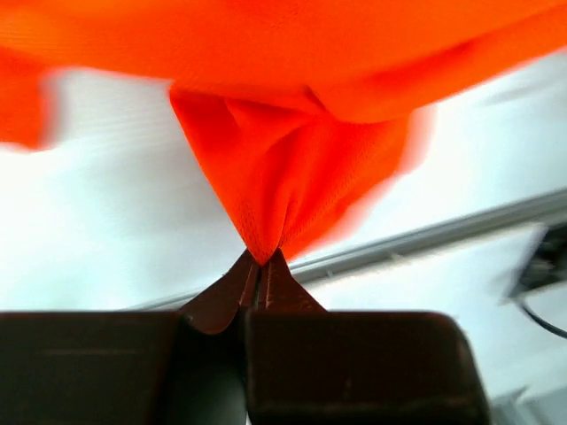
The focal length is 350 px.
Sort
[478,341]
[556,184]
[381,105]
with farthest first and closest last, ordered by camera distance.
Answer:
1. [478,341]
2. [556,184]
3. [381,105]

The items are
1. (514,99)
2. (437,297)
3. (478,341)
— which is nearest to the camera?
(514,99)

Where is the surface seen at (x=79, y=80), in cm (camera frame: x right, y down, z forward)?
(-8.6, -5.9, 15.0)

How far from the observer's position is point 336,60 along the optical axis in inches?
6.22

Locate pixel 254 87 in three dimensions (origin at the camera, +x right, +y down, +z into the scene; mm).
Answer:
(-10, -59, 160)

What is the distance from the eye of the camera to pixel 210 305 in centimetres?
8.3

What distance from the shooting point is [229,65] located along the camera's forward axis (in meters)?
0.15

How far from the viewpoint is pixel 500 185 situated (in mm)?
265

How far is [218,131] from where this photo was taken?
6.46 inches

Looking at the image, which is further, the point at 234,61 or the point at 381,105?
the point at 381,105

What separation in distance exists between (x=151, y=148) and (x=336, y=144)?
0.10m

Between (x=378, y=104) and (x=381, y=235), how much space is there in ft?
0.40

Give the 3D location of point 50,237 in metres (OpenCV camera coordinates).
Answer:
(-0.131, 0.013, 0.201)

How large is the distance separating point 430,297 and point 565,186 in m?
0.15

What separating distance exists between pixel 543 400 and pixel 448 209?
2.553 feet

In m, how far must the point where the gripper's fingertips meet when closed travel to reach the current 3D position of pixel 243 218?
0.02

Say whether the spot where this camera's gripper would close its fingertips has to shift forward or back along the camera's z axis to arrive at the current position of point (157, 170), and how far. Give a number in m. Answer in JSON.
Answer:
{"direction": "forward", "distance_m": 0.038}

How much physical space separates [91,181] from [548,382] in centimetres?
89.8

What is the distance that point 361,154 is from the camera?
0.19m

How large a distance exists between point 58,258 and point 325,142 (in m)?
0.17

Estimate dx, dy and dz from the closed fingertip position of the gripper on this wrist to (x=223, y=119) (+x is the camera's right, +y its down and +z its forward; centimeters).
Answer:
(-2.0, -6.2, 1.6)

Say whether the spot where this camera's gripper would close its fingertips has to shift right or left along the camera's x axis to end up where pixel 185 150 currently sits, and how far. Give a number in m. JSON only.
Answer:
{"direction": "left", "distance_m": 0.043}

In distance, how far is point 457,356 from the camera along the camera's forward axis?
3.2 centimetres

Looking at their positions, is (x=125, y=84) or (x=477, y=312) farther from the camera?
(x=477, y=312)

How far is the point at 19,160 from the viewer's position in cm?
16.7

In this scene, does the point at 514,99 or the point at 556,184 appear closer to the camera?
the point at 514,99

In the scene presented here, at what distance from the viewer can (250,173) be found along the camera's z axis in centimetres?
16.1
